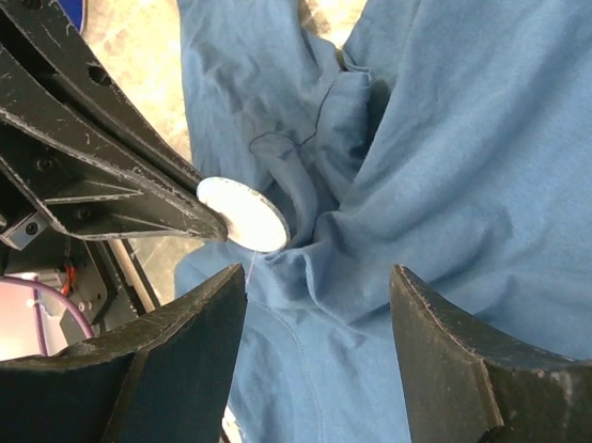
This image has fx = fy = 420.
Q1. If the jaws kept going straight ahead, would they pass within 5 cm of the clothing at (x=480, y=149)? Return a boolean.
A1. false

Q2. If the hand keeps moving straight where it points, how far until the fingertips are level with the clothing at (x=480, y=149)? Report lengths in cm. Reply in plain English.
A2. 6.8 cm forward.

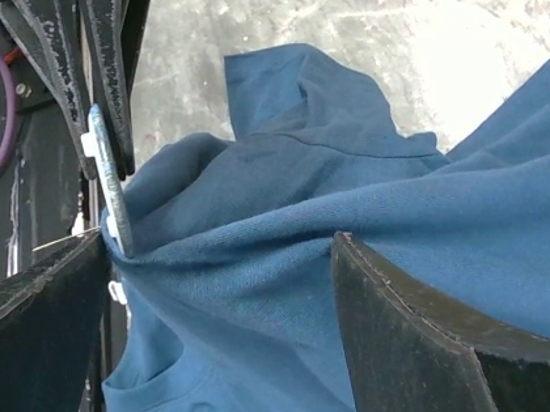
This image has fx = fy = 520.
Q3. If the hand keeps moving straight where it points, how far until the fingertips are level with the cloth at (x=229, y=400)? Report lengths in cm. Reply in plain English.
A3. 1.5 cm forward.

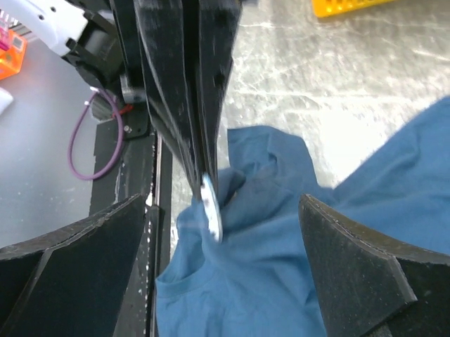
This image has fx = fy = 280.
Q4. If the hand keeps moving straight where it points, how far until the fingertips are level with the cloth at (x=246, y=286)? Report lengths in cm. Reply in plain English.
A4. 2.2 cm forward.

